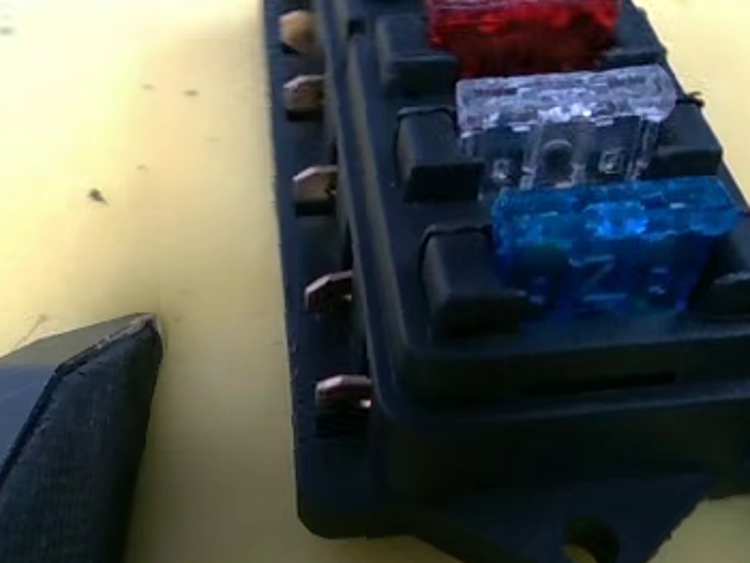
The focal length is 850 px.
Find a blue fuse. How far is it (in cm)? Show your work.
Pixel: (620, 247)
Opposite edges: (614, 185), (623, 311)
Apparent span = √((623 − 614)² + (311 − 185)²) = 126 px
True span ≈ 1.1 cm
Distance = focal length × true span / apparent span = 850 × 1.1 / 126 = 7.4 cm
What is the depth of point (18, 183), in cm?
12.1
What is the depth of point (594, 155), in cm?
8.4
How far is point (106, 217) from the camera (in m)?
0.117
